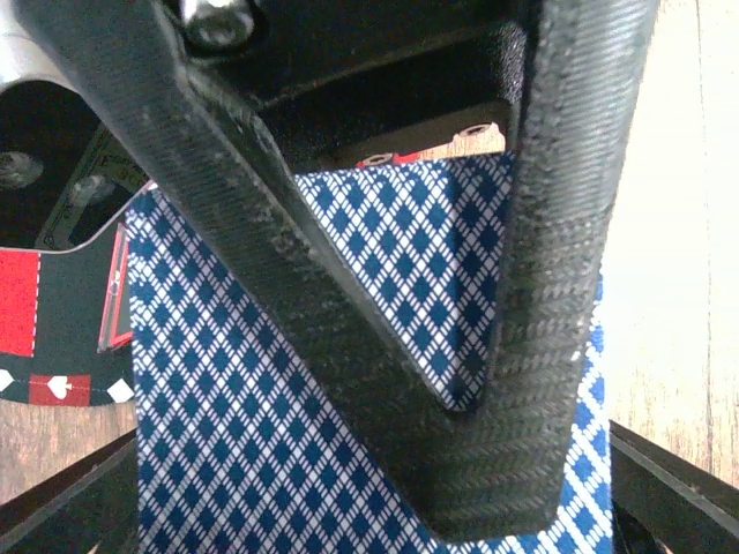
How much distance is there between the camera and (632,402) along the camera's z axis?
0.190 meters

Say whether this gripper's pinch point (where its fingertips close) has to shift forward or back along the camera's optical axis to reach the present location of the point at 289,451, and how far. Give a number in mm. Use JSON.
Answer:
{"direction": "back", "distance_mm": 33}

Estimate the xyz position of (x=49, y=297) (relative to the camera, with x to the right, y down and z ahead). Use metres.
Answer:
(-0.189, 0.009, 0.260)

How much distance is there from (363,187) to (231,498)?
4.8 centimetres

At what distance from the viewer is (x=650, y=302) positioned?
190mm

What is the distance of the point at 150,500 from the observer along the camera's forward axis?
68 millimetres

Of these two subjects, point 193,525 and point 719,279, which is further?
point 719,279

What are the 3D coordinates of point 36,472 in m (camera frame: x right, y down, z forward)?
(-0.196, 0.111, 0.259)

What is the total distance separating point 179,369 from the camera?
0.216 feet

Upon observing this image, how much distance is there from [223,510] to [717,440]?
0.201 metres

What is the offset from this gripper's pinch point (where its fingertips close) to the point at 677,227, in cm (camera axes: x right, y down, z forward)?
(12.7, -5.7, 9.3)

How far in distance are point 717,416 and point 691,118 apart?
0.407ft

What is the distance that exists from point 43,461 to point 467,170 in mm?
307

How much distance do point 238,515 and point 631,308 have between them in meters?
0.182

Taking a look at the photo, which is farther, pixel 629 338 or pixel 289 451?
pixel 629 338

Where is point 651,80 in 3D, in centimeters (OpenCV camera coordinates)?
(12.0, -8.7, 19.3)

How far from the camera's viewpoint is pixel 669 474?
66 mm

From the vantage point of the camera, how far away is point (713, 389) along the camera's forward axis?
0.183 metres

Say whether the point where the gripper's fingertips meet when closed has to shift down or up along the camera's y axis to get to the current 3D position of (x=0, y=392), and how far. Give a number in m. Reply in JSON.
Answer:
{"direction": "down", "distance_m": 0.032}

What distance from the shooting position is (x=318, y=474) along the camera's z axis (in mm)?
62

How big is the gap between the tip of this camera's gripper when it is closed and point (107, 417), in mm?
218

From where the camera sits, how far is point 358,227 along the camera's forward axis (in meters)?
0.062

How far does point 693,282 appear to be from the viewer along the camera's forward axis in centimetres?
18.6

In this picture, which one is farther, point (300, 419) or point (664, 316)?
point (664, 316)
